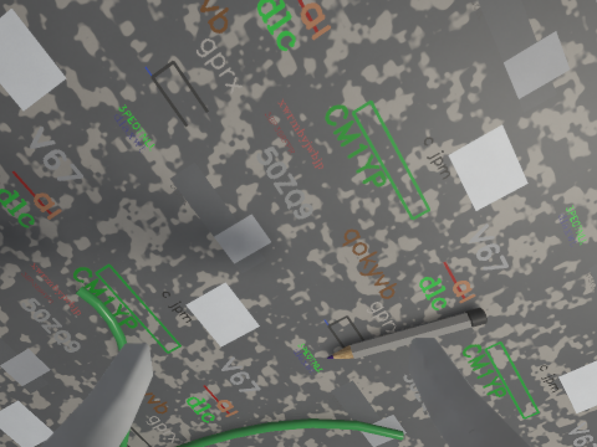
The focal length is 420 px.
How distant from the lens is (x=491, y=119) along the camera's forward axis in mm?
214

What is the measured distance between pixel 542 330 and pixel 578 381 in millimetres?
51

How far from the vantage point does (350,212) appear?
0.231m

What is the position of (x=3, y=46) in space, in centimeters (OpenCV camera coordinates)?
(-14.1, -8.5, 19.5)

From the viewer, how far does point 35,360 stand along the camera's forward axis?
0.863 ft

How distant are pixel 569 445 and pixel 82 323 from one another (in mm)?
338

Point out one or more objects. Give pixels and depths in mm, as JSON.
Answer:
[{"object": "pencil", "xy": [412, 332], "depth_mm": 252}]

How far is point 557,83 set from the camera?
208 millimetres

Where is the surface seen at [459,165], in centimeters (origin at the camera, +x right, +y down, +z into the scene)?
(8.4, -3.0, 22.2)

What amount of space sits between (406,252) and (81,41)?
0.653 ft

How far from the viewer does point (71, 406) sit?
0.911 feet

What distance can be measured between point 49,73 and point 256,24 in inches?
4.11

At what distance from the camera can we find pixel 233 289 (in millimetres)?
247

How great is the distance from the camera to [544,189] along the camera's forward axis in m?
0.228

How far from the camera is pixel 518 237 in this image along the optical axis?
0.782 feet
